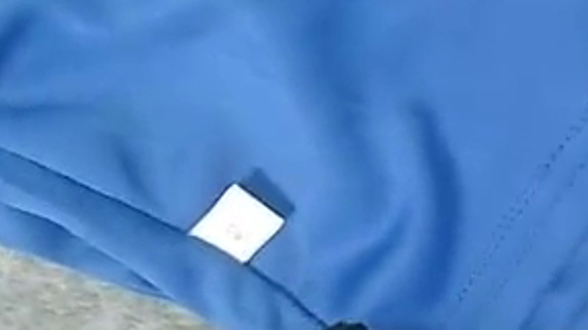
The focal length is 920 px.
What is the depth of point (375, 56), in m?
0.206
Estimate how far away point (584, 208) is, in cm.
22.1
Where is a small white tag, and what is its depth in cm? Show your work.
Position in the image: (238, 224)
Edges: (218, 248), (261, 201)
Span in pixels = √((261 - 218)² + (248 - 201)²) = 64 px
Actual span ≈ 1.5 cm
Distance = focal length · actual span / span in pixels = 920 · 1.5 / 64 = 21.6 cm
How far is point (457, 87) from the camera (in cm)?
21.1
